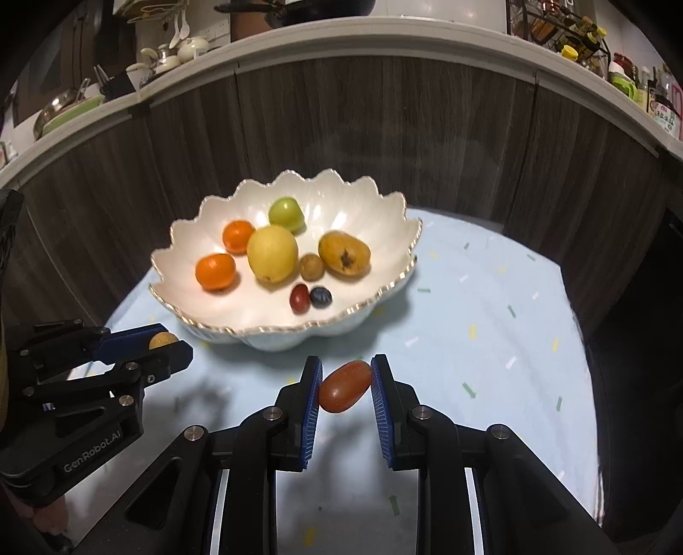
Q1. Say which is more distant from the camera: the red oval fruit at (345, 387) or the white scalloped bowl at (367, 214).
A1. Probably the white scalloped bowl.

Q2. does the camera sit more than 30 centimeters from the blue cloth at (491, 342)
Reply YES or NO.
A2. NO

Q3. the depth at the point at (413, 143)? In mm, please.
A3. Approximately 420 millimeters.

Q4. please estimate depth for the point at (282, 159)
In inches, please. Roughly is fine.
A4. Its depth is about 20 inches.

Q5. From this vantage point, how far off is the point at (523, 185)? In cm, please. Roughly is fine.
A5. I'd estimate 39 centimeters.

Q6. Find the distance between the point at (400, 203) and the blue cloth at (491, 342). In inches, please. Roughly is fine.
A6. They're about 7 inches apart.

